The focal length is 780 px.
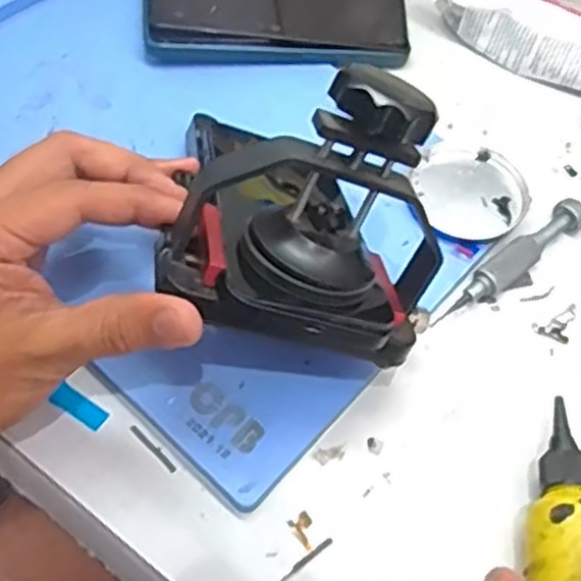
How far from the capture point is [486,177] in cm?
41.2

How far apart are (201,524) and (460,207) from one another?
0.653 ft

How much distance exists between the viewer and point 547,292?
1.278 feet

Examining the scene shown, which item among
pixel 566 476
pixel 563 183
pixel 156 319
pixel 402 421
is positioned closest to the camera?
pixel 156 319

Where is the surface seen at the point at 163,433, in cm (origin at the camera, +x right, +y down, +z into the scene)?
(-5.3, 6.0, 34.0)

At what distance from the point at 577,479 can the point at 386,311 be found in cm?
10.1

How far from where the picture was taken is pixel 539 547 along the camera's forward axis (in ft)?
0.986

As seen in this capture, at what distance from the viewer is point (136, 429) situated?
34.4cm

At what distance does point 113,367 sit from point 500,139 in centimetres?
25.2

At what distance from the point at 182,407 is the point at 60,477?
5.6 cm

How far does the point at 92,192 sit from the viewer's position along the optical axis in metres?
0.298

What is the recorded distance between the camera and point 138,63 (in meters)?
0.446

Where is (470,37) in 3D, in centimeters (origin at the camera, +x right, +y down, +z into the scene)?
(11.3, -15.9, 47.0)

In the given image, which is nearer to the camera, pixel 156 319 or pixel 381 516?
pixel 156 319

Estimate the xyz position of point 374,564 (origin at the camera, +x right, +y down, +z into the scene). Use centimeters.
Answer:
(3.4, 10.7, 32.1)

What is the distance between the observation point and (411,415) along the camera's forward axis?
1.167 feet

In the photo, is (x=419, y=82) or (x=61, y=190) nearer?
(x=61, y=190)

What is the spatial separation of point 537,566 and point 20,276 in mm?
219

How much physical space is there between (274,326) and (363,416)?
0.279 ft

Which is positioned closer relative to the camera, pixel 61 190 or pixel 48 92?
pixel 61 190

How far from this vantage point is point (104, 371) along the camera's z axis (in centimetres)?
35.0

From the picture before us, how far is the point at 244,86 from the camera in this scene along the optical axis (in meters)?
0.455

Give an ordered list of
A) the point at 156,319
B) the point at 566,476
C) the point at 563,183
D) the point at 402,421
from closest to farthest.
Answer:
the point at 156,319, the point at 566,476, the point at 402,421, the point at 563,183
